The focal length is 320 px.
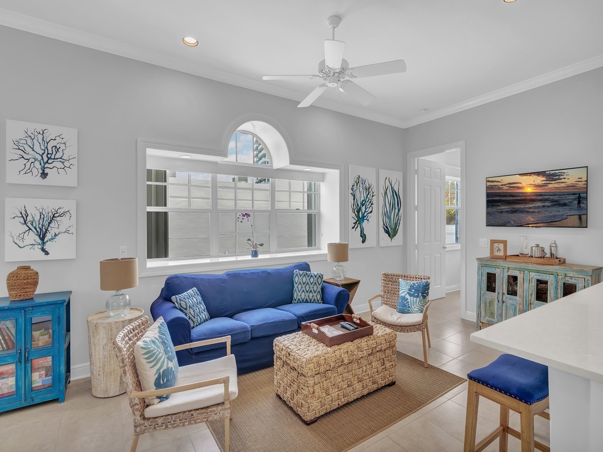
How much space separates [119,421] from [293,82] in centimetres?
383

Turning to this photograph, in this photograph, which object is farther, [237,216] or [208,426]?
[237,216]

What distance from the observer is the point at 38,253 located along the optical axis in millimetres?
2803

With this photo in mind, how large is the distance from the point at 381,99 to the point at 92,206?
12.6ft

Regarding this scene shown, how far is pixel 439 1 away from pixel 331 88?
182cm

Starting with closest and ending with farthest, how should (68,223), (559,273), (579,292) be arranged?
(579,292), (68,223), (559,273)

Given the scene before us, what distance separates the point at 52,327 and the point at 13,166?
4.61ft

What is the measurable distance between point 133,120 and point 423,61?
3112 millimetres

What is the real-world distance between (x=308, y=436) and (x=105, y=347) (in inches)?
69.9

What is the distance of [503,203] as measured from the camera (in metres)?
4.23

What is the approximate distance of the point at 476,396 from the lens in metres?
1.73

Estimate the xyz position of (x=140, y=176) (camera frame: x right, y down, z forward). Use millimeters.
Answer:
(-1662, -514, 3293)

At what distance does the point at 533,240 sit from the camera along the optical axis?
397cm

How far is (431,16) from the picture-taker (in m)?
2.68

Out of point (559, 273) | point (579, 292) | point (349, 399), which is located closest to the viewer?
point (579, 292)

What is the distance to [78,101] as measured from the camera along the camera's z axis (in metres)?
3.00

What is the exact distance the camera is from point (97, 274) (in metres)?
3.09

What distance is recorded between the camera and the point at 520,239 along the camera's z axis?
13.2ft

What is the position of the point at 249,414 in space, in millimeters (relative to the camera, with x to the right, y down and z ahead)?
(-391, 1418, 2396)

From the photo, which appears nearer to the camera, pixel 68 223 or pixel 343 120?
pixel 68 223

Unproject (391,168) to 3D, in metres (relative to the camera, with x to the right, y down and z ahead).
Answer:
(1.54, -0.99, 5.46)

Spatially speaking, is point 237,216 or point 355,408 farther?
point 237,216

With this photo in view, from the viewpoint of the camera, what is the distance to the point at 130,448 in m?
2.03
